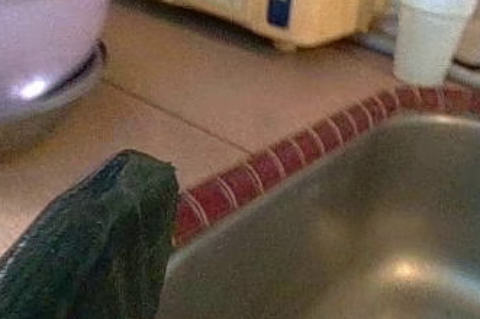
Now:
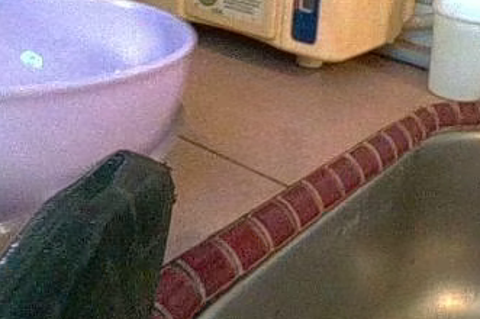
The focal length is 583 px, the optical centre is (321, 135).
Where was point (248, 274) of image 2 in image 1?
[213, 229]
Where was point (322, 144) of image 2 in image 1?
[289, 119]
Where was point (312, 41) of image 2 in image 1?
[286, 26]
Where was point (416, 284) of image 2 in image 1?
[375, 253]
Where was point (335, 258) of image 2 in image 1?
[296, 221]
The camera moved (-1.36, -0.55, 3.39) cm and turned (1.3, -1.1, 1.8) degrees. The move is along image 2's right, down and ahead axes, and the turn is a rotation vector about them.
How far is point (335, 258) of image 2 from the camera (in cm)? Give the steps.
In image 1: (296, 221)
Lens distortion: small
Corrected for the turn = (296, 221) rotated by (-1.3, 1.1, -1.8) degrees = (310, 235)
Shift in x = 310 - 335 = -25 px
Pixels from centre = 310 - 321 = -11 px
Depth = (focal length * move right - pixels from centre * move ahead) / shift = (583 * (-1.36) - (-11) * 3.39) / (-25) = (-792.88 - (-37.29)) / (-25) = -755.59 / (-25) = 30.2 cm
